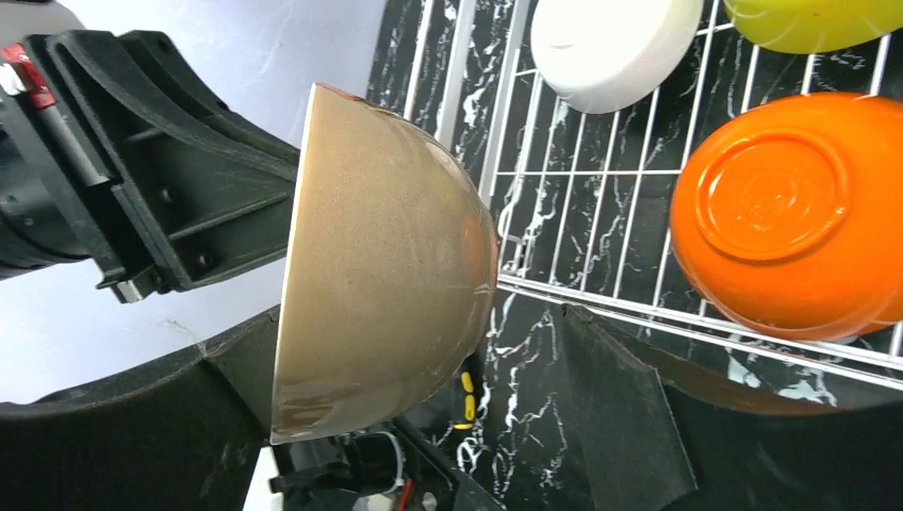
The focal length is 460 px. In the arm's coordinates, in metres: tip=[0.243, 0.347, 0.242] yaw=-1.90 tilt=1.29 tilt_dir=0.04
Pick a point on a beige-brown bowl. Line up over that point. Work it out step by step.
Beige-brown bowl: pixel (393, 252)
Going straight down, the gripper lands at: (715, 337)
Error right in the image ≈ 0.023 m (as if seen from straight overhead; perspective puts the point's pixel left of the landing spot)
Error up in the image ≈ 0.012 m
Image right, in the arm's axes = (cos(yaw), sin(yaw)) = (cos(-1.90), sin(-1.90)) = (-0.323, -0.946)
Image up, in the arm's axes = (-sin(yaw), cos(yaw)) = (0.946, -0.323)
Move = error right · image right + error up · image up = 0.023 · (-0.323, -0.946) + 0.012 · (0.946, -0.323) = (0.004, -0.026) m
Goal = tip + move = (0.243, 0.347) + (0.004, -0.026) = (0.247, 0.321) m
Distance to move = √(0.004² + (-0.026)²) = 0.026 m
Lined up before the move (within 0.02 m)? 0.026 ≥ 0.02, so no
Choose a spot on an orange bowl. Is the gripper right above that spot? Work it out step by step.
Orange bowl: pixel (788, 220)
Going straight down, the gripper lands at: (715, 337)
Error right in the image ≈ 0.072 m
Error up in the image ≈ 0.038 m
Image right, in the arm's axes = (cos(yaw), sin(yaw)) = (cos(-1.90), sin(-1.90)) = (-0.323, -0.946)
Image up, in the arm's axes = (-sin(yaw), cos(yaw)) = (0.946, -0.323)
Move = error right · image right + error up · image up = 0.072 · (-0.323, -0.946) + 0.038 · (0.946, -0.323) = (0.013, -0.080) m
Goal = tip + move = (0.243, 0.347) + (0.013, -0.080) = (0.256, 0.267) m
Distance to move = √(0.013² + (-0.080)²) = 0.081 m
Lined up (within 0.02 m)? 0.081 ≥ 0.02, so no
